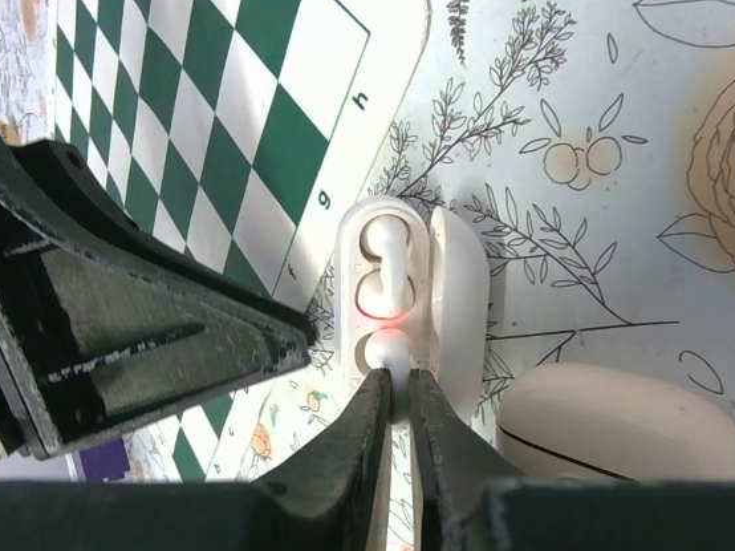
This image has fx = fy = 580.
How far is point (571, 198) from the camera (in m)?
0.13
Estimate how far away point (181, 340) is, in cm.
18.2
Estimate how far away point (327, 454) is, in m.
0.09
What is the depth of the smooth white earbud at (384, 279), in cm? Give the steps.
Real size: about 2.6 cm
Edges: (384, 214), (384, 317)
Size in pixels = 317 - 214 = 103 px
Depth = focal length * real size / size in pixels = 580 * 2.6 / 103 = 14.6 cm
